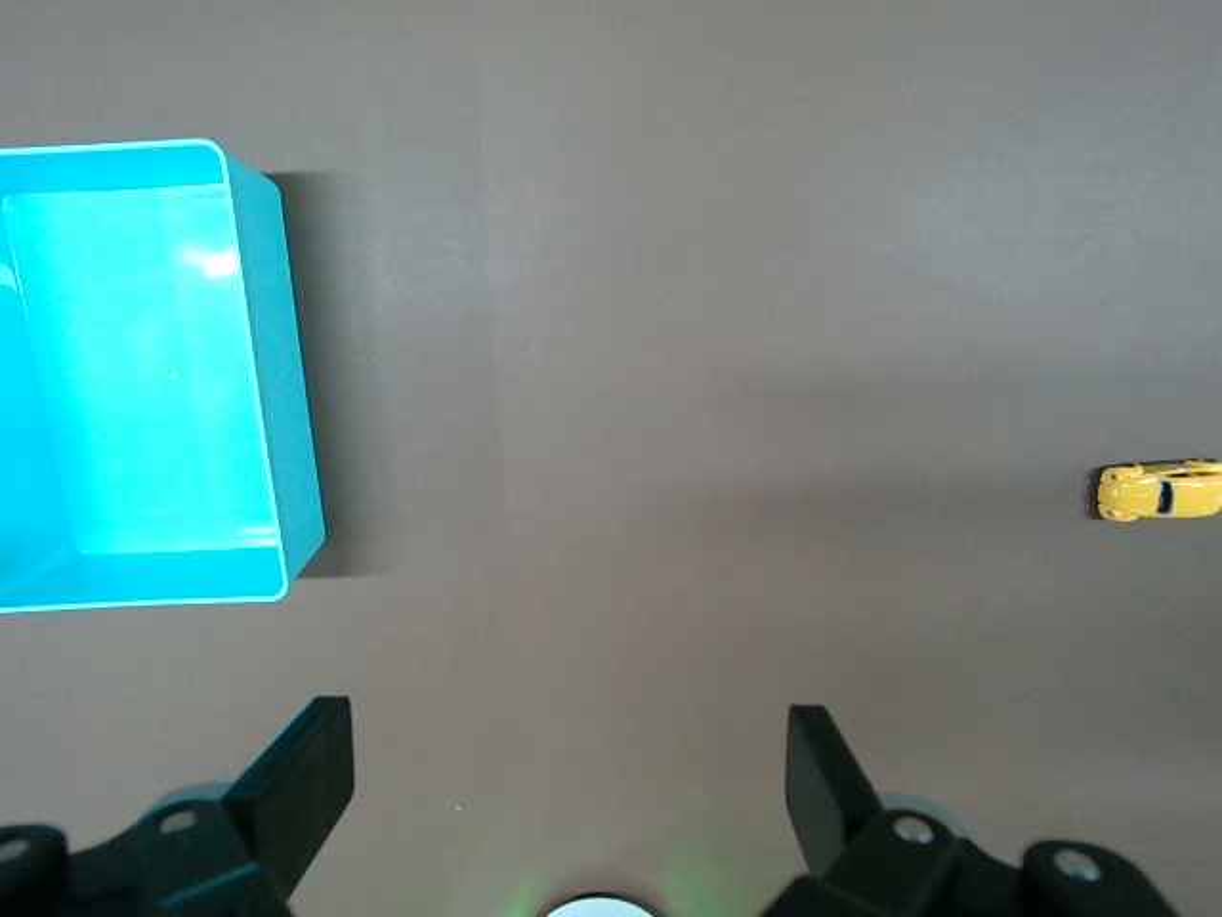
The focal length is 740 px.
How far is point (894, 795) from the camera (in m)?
0.69
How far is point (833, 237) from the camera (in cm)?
58.6
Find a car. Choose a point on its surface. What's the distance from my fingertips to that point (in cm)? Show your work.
Where the fingertips would meet: pixel (570, 746), depth ≈ 16.4 cm
Car: pixel (1159, 488), depth ≈ 59.6 cm
Ahead = object depth - fingertip depth = 59.6 - 16.4 = 43.2 cm
Right of the fingertips ≈ 45.2 cm
Down from the fingertips ≈ -4.5 cm
Straight-line distance = √(ahead² + right² + down²) = √(43.2² + 45.2² + (-4.5)²) = 62.7 cm
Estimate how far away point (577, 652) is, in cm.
66.2
